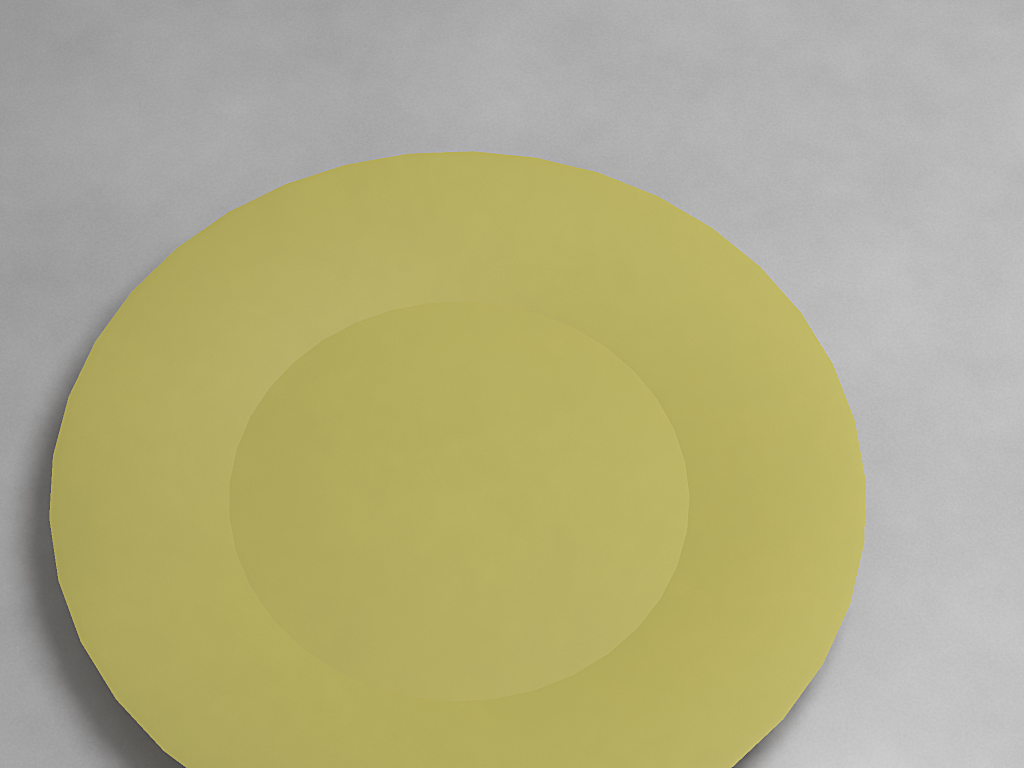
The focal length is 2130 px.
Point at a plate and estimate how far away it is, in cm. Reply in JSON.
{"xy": [457, 480], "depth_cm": 64.7}
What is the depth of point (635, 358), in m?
0.672
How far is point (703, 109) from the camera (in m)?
0.734
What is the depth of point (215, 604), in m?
0.618
